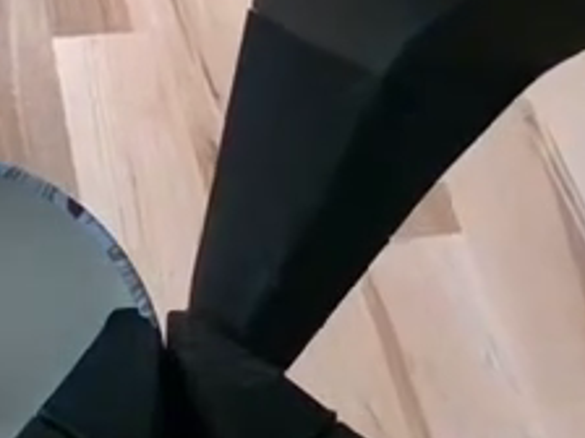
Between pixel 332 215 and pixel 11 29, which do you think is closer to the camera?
pixel 332 215

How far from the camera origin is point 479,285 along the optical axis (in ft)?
1.074

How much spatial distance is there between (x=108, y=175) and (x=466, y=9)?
235 millimetres

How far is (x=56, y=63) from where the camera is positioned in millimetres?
330

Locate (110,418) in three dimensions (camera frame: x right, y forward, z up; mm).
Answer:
(-16, 74, -18)

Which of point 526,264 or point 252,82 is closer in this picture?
point 252,82

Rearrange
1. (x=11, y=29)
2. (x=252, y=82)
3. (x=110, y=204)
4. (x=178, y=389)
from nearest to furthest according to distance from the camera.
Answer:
(x=178, y=389), (x=252, y=82), (x=110, y=204), (x=11, y=29)

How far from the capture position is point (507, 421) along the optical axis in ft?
0.985

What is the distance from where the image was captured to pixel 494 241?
34.1 centimetres

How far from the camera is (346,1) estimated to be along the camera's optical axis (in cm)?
9.8

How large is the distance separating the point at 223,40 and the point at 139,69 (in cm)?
4.1

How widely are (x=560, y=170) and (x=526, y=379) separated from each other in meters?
0.097

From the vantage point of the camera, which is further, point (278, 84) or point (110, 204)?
point (110, 204)

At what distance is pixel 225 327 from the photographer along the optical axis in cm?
10.9

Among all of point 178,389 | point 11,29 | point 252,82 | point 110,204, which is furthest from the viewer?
point 11,29

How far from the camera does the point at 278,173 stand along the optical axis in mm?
102

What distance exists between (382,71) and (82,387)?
4.5 cm

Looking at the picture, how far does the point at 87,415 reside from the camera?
0.244ft

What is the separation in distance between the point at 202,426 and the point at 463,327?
244 millimetres

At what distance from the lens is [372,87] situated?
0.308 ft

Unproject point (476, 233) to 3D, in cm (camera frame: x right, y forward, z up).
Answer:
(6.5, 34.0, -0.5)

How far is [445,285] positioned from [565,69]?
13.6cm

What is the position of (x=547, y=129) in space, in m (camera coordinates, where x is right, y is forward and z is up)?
(0.100, 0.381, 0.037)
